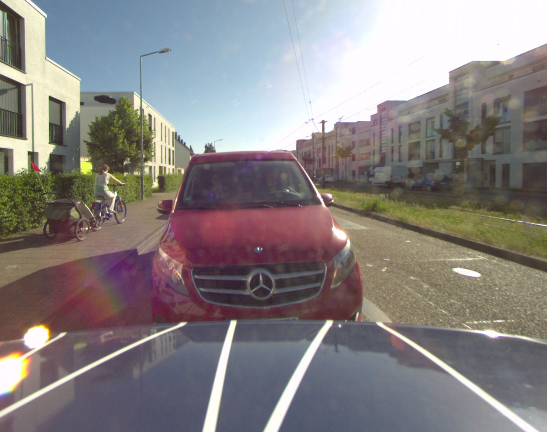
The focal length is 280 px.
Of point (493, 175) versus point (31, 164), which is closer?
point (31, 164)

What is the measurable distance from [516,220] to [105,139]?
18.4m

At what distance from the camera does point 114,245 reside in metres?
6.21

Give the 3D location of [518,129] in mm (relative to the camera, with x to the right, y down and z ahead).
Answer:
(21142, -7866, 27612)

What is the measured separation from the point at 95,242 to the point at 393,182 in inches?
1245

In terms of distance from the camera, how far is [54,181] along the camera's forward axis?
8326 mm

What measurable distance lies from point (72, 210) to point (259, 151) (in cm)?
6438

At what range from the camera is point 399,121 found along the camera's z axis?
144 feet

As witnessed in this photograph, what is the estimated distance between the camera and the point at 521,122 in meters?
27.2

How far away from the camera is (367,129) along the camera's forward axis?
5992 centimetres

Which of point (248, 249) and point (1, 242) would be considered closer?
point (248, 249)

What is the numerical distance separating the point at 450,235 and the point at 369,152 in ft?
184

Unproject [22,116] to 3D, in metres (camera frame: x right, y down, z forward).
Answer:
(-10.70, -4.16, 10.25)

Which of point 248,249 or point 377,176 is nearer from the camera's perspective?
point 248,249

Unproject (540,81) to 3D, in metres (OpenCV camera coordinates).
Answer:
(21.38, -11.11, 25.26)

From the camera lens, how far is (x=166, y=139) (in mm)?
35852

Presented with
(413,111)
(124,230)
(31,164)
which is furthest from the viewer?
(413,111)

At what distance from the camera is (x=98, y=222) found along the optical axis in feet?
22.2

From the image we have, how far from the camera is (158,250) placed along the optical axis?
8.57 ft

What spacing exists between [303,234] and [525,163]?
3292 centimetres

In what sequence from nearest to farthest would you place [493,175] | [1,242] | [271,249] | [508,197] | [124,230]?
[271,249] < [1,242] < [124,230] < [508,197] < [493,175]

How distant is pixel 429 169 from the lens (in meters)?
34.7

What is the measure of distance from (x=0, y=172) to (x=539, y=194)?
32024mm
